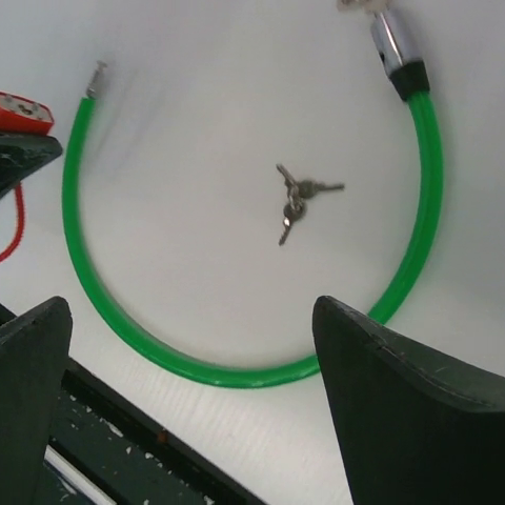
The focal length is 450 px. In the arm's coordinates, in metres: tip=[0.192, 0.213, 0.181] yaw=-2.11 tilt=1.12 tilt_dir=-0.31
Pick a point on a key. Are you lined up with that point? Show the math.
Key: at (295, 209)
Where the gripper would land if it went straight down: (305, 321)
Offset right in the picture ≈ -0.002 m
Offset up in the picture ≈ 0.076 m
Picture right, in the arm's axes = (cos(yaw), sin(yaw)) = (cos(-2.11), sin(-2.11)) = (-0.513, -0.858)
Picture up, in the arm's axes = (-sin(yaw), cos(yaw)) = (0.858, -0.513)
Move = offset right × picture right + offset up × picture up = -0.002 × (-0.513, -0.858) + 0.076 × (0.858, -0.513) = (0.066, -0.037) m
New position = tip + move = (0.192, 0.213) + (0.066, -0.037) = (0.258, 0.176) m
Length of the move = √(0.066² + (-0.037)²) = 0.076 m
Lined up (within 0.02 m)? 0.076 ≥ 0.02, so no
